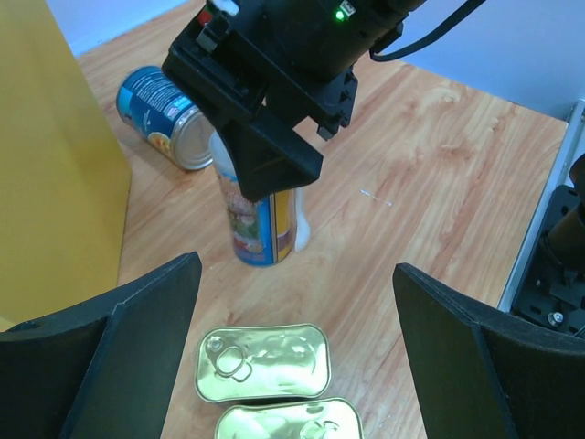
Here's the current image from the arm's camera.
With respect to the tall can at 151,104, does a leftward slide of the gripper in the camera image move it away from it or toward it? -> Toward it
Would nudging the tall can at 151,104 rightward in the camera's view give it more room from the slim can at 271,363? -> No
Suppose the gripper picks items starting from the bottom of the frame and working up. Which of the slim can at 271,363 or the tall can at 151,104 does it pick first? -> The slim can
